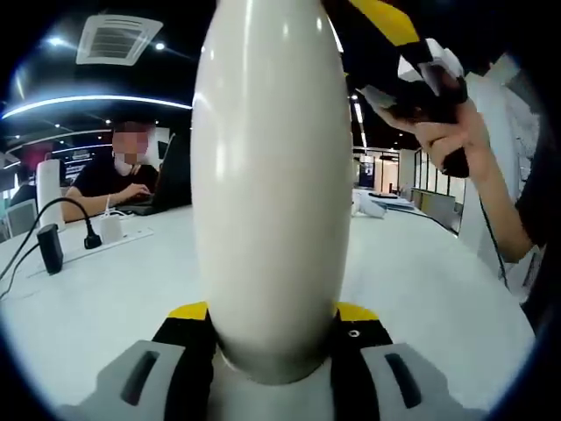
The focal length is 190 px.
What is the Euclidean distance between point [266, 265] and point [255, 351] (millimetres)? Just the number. 45
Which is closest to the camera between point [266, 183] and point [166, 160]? point [266, 183]
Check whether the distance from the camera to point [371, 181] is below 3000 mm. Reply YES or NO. NO
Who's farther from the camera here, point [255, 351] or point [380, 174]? point [380, 174]
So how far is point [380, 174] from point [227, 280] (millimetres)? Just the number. 5431
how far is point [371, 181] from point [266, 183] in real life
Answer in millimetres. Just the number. 5387
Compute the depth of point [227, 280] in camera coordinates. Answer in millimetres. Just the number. 60
